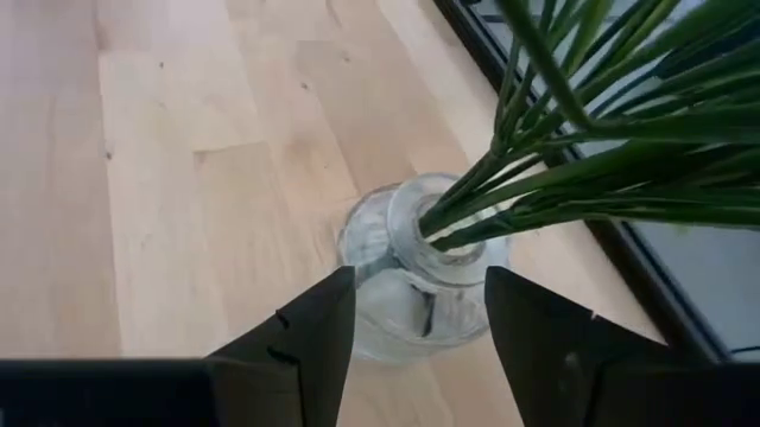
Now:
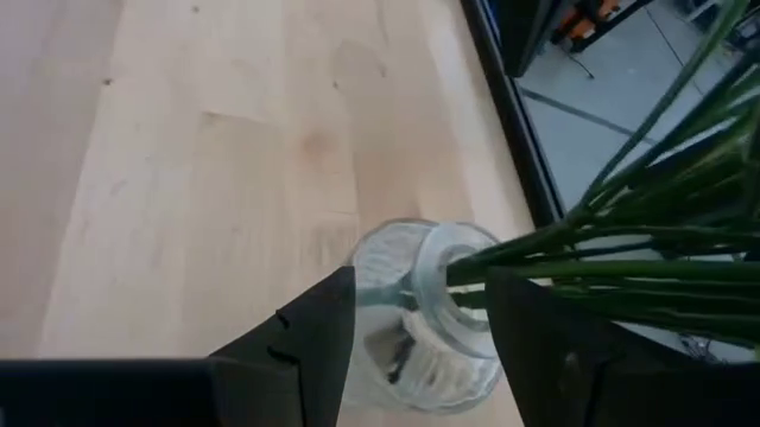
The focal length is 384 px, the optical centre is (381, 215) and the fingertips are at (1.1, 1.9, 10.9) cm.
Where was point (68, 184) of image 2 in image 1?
[105, 250]
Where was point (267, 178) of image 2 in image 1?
[266, 190]
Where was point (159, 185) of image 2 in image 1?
[177, 227]
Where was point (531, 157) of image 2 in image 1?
[510, 81]
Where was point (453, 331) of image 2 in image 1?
[443, 277]
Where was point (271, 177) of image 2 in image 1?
[269, 188]
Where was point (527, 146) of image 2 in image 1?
[502, 69]
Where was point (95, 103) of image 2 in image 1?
[105, 177]
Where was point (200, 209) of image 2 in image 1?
[216, 236]
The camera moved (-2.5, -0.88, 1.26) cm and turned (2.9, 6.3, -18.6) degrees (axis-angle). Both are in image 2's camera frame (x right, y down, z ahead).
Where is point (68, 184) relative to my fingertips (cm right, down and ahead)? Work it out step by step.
Same point in image 1: (105, 250)
Lens distortion: small
Without the rotation = (105, 250) rotated by (-2.9, -6.3, 18.6) degrees = (36, 168)
Parallax in x = 36 − 68 = -32 px
Pixels from centre = 36 − 381 = -345 px
Depth = (focal length × move right − pixels from centre × move ahead) / parallax = (384 × (-2.5) − (-345) × 1.26) / (-32) = (-960 − (-434.7)) / (-32) = -525.3 / (-32) = 16.4 cm
Right of the camera ≈ -13.6 cm
Down from the camera ≈ -1.4 cm
Offset = (right, down, depth) − fingertips = (-13.6, -1.4, 16.4) − (1.1, 1.9, 10.9) = (-14.7, -3.3, 5.5) cm
Between the fingers? no
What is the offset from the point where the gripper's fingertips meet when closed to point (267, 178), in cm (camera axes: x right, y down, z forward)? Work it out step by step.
Same point in image 1: (266, 190)
Lens distortion: small
Without the rotation = (266, 190) rotated by (-2.9, -6.3, 18.6) degrees = (231, 165)
Parallax in x = 231 − 267 = -36 px
Pixels from centre = 231 − 381 = -150 px
Depth = (focal length × move right − pixels from centre × move ahead) / parallax = (384 × (-2.5) − (-150) × 1.26) / (-36) = (-960 − (-189)) / (-36) = -771 / (-36) = 21.4 cm
Right of the camera = (x − centre x) × depth / focal length = (267 − 381) × 21.4 / 384 = -6.4 cm
Down from the camera = (y − centre y) × depth / focal length = (178 − 215) × 21.4 / 384 = -2.1 cm
Offset = (right, down, depth) − fingertips = (-6.4, -2.1, 21.4) − (1.1, 1.9, 10.9) = (-7.5, -4.0, 10.5) cm
Between the fingers? no
